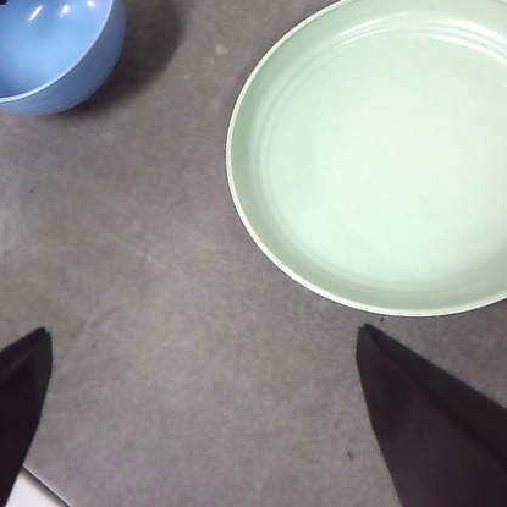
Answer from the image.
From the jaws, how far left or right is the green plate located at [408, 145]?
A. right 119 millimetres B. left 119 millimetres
A
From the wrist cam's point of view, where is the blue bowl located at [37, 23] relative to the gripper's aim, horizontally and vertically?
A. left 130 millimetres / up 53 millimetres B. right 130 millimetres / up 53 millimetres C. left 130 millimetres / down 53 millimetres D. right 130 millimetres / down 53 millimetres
A
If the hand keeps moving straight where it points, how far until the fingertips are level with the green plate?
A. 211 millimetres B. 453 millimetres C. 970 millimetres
A
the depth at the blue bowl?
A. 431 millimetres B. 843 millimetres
A
